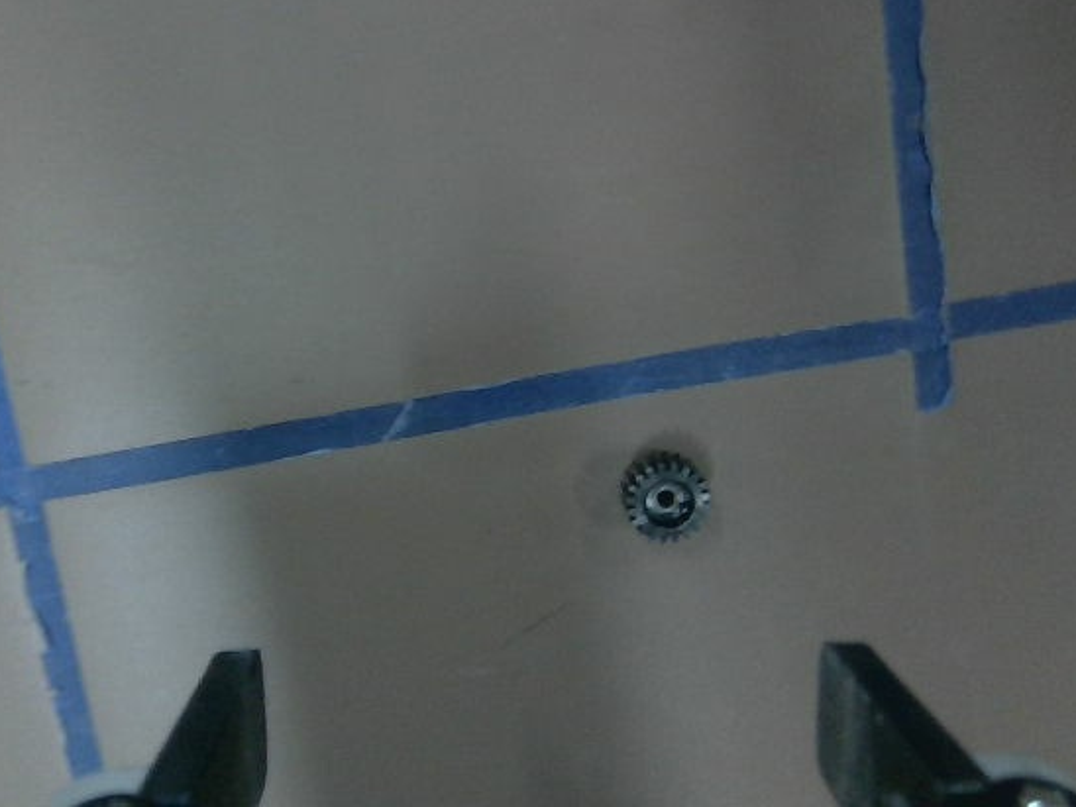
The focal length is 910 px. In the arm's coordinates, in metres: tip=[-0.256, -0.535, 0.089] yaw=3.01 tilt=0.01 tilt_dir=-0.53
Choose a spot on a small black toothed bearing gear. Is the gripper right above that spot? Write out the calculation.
Small black toothed bearing gear: at (666, 497)
Spot straight below the gripper: (515, 518)
Offset right in the picture ≈ 0.040 m
Offset up in the picture ≈ 0.006 m
Picture right, in the arm's axes = (cos(yaw), sin(yaw)) = (cos(3.01), sin(3.01)) = (-0.991, 0.131)
Picture up, in the arm's axes = (-sin(yaw), cos(yaw)) = (-0.131, -0.991)
Move = offset right × picture right + offset up × picture up = 0.040 × (-0.991, 0.131) + 0.006 × (-0.131, -0.991) = (-0.040, -0.001) m
New position = tip + move = (-0.256, -0.535) + (-0.040, -0.001) = (-0.296, -0.536) m
Distance to move = √((-0.040)² + (-0.001)²) = 0.040 m
Lined up (within 0.02 m)? 0.040 ≥ 0.02, so no
